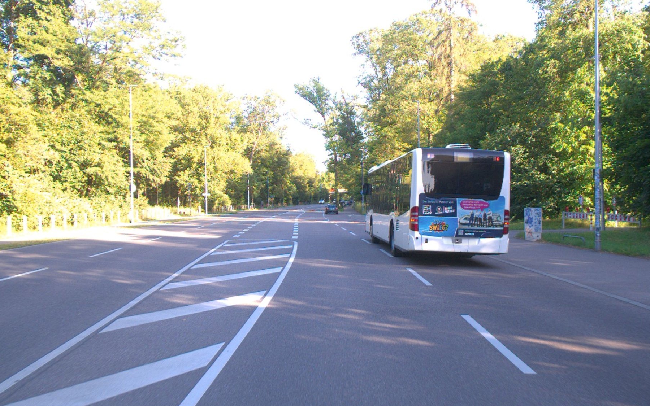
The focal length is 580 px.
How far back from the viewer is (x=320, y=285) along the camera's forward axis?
1081 centimetres

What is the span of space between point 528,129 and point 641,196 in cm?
1933

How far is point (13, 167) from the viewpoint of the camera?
3365 cm

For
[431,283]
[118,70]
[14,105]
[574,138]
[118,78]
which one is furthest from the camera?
[118,78]

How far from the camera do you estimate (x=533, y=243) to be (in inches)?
927

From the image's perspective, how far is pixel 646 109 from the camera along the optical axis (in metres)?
25.1

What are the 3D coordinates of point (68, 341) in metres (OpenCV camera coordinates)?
(-2.79, 1.44, 6.38)

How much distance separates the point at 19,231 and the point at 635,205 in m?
29.3

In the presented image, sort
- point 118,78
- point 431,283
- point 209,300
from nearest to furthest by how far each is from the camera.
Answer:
point 209,300 < point 431,283 < point 118,78

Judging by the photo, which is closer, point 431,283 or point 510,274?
point 431,283

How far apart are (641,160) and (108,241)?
22.4 m

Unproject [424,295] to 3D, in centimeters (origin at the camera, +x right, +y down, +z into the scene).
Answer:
(170, 150, 991)

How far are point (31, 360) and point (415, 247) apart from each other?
9.60m

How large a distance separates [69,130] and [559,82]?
34.6 metres

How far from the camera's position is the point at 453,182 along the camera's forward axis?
45.0ft

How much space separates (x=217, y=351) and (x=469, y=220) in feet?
29.2

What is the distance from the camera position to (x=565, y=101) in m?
45.8

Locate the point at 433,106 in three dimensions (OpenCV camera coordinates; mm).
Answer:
(14572, -12379, 78370)

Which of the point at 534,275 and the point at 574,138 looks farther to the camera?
the point at 574,138

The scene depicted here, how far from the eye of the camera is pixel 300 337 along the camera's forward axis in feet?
22.0

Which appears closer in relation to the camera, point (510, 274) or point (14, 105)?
point (510, 274)

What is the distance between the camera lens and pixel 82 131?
42.5 metres

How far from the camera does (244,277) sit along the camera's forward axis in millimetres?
11893
